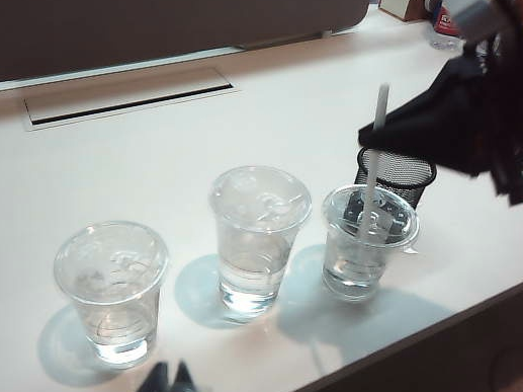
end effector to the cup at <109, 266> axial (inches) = 9.6
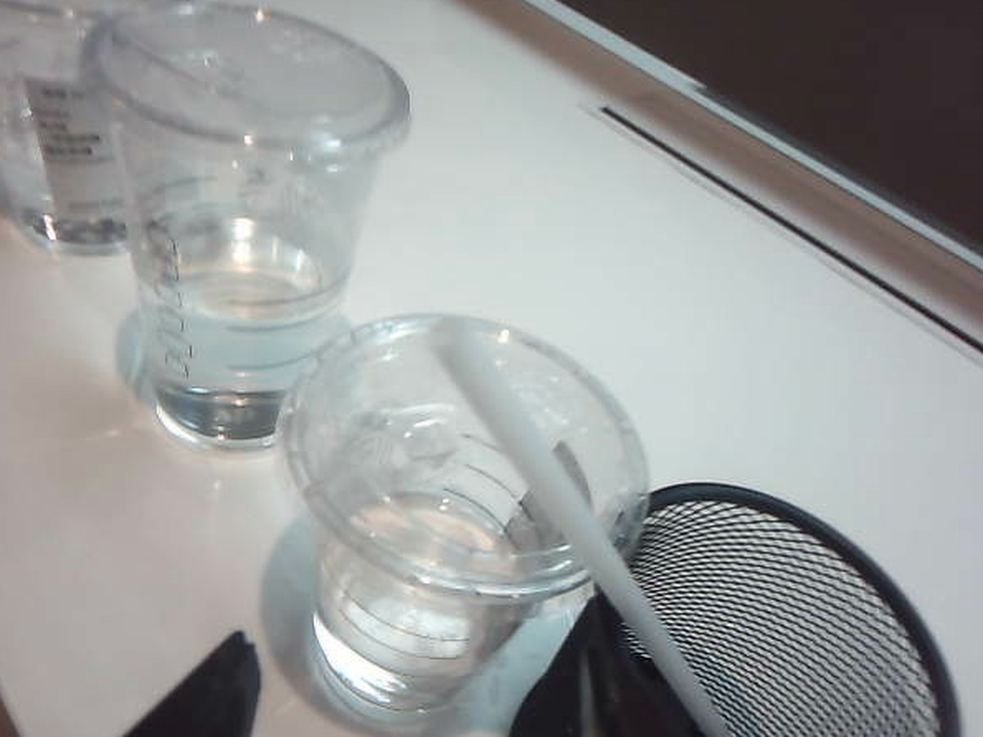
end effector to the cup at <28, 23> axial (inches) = 9.4
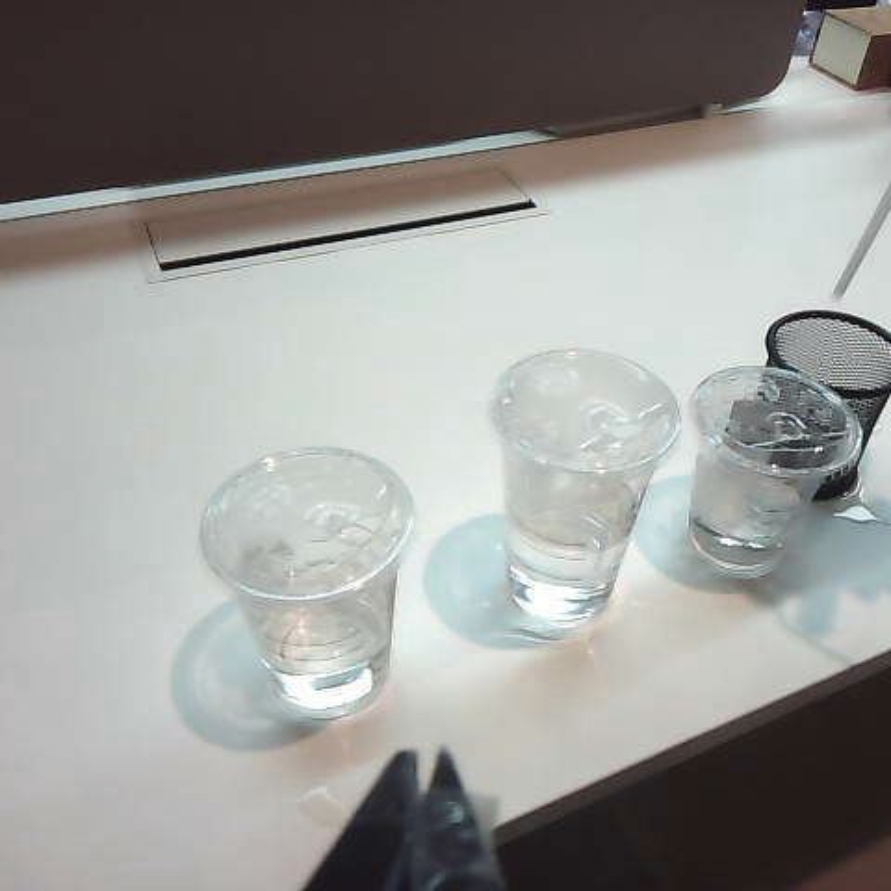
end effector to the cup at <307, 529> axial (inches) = 10.0
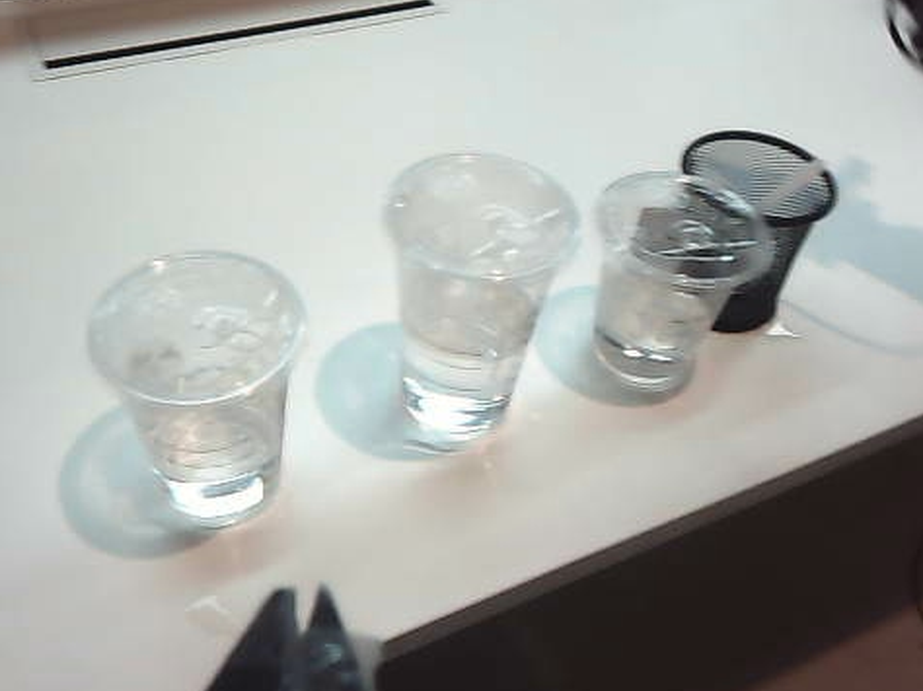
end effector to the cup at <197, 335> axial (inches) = 10.5
